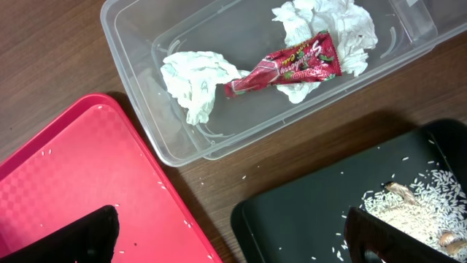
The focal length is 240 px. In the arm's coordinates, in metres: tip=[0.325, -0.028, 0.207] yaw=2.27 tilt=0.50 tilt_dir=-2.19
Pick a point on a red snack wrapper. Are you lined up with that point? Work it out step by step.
Red snack wrapper: pixel (303, 63)
Going straight down, the gripper lands at: (254, 166)
Gap right in the image: about 0.058 m
Gap up in the image: about 0.123 m
Image right, in the arm's axes = (cos(yaw), sin(yaw)) = (cos(2.27), sin(2.27)) = (-0.644, 0.765)
Image up, in the arm's axes = (-sin(yaw), cos(yaw)) = (-0.765, -0.644)
Move = gap right * image right + gap up * image up = 0.058 * (-0.644, 0.765) + 0.123 * (-0.765, -0.644) = (-0.131, -0.035) m
Goal = tip + move = (0.325, -0.028) + (-0.131, -0.035) = (0.194, -0.063) m
Distance to move = sqrt((-0.131)^2 + (-0.035)^2) = 0.136 m
Lined up (within 0.02 m)? 0.136 >= 0.02, so no
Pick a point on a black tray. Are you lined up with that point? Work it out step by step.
Black tray: pixel (287, 222)
Going straight down, the gripper lands at: (254, 166)
Gap right in the image: about 0.043 m
Gap up in the image: about -0.069 m
Image right, in the arm's axes = (cos(yaw), sin(yaw)) = (cos(2.27), sin(2.27)) = (-0.644, 0.765)
Image up, in the arm's axes = (-sin(yaw), cos(yaw)) = (-0.765, -0.644)
Move = gap right * image right + gap up * image up = 0.043 * (-0.644, 0.765) + (-0.069) * (-0.765, -0.644) = (0.025, 0.077) m
Goal = tip + move = (0.325, -0.028) + (0.025, 0.077) = (0.350, 0.049) m
Distance to move = sqrt(0.025^2 + 0.077^2) = 0.081 m
Lined up (within 0.02 m)? 0.081 >= 0.02, so no
